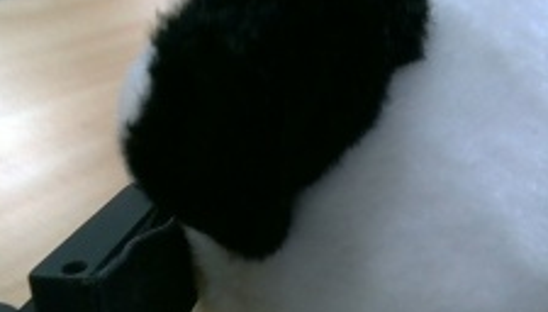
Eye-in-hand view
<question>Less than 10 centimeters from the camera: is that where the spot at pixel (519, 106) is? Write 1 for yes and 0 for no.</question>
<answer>1</answer>
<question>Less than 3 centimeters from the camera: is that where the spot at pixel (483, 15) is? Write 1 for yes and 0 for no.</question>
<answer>0</answer>
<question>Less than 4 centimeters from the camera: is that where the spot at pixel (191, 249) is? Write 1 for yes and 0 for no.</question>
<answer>0</answer>
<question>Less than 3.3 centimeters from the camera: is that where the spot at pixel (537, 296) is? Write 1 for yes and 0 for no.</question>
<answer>0</answer>
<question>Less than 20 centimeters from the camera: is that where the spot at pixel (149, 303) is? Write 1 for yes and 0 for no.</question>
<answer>1</answer>
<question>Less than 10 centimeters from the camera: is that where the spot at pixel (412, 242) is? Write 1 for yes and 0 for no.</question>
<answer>1</answer>
